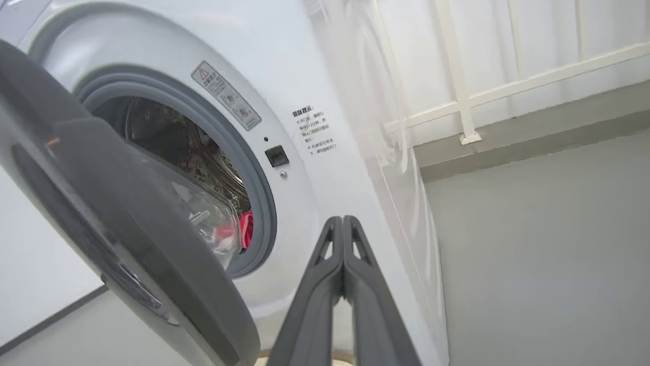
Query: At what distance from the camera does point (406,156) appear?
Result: 0.481 metres
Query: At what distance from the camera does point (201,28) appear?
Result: 0.234 metres
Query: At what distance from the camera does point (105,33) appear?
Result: 0.274 metres
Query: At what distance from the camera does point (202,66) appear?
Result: 0.269 metres
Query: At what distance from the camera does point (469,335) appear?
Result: 0.475 metres
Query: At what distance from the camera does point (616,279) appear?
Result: 0.437 metres
